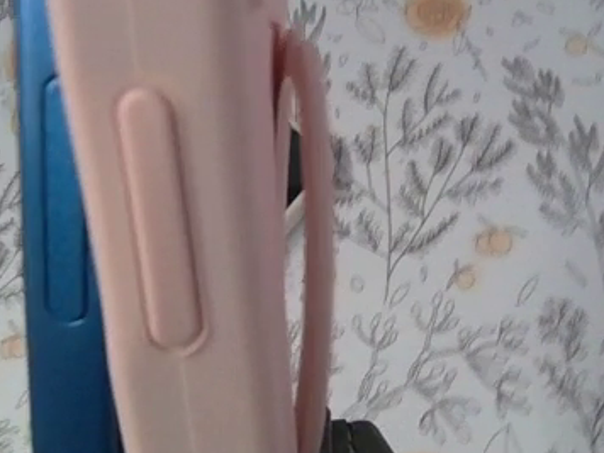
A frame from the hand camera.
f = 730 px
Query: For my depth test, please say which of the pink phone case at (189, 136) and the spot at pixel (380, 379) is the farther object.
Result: That's the spot at pixel (380, 379).
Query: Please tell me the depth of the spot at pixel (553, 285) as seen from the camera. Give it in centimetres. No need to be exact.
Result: I'd say 28cm.
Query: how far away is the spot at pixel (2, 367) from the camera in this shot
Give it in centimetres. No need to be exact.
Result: That's 30cm.
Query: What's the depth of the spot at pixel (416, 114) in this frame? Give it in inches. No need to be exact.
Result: Roughly 13in from the viewpoint.
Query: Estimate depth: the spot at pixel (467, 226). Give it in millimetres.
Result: About 292mm from the camera.
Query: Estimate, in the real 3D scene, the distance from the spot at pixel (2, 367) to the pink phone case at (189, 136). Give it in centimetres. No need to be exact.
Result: About 29cm, straight-line.
